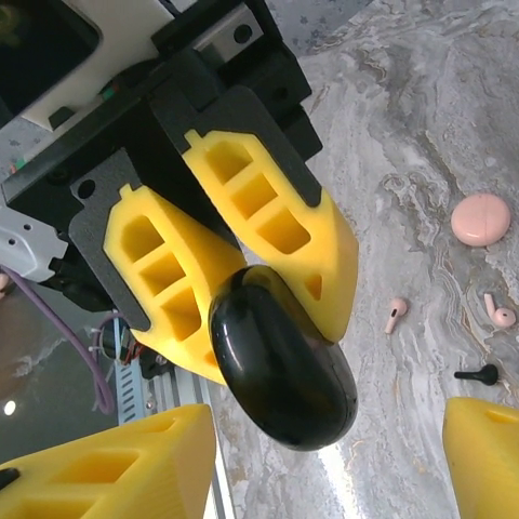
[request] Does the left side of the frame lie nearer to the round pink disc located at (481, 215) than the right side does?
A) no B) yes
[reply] A) no
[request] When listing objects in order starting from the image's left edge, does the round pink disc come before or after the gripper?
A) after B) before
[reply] A) after
